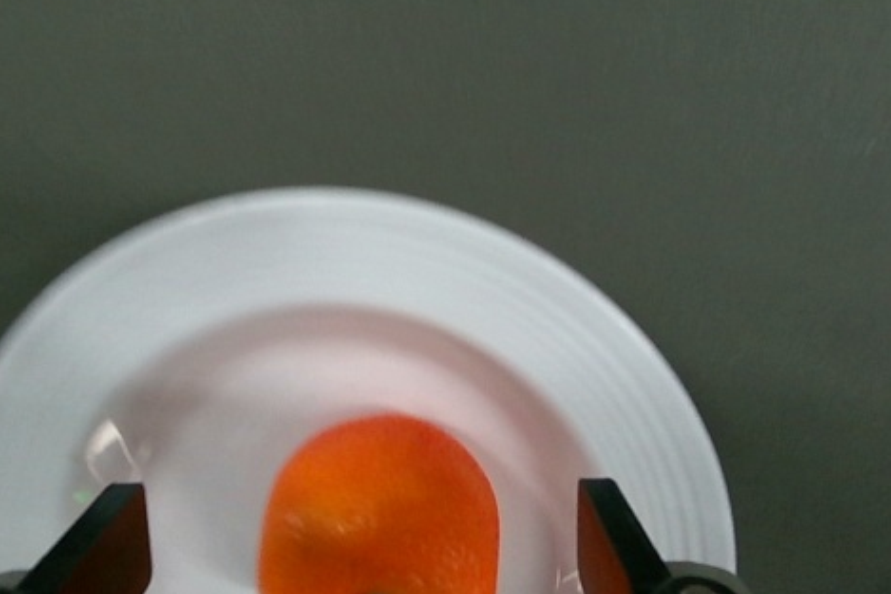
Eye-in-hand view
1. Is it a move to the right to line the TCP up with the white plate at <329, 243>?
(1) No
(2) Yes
(1)
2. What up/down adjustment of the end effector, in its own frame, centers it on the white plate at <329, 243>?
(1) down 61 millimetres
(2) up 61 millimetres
(2)
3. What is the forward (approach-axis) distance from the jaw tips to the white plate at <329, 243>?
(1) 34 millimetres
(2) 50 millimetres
(1)
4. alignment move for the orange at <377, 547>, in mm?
Right 2 millimetres, down 6 millimetres
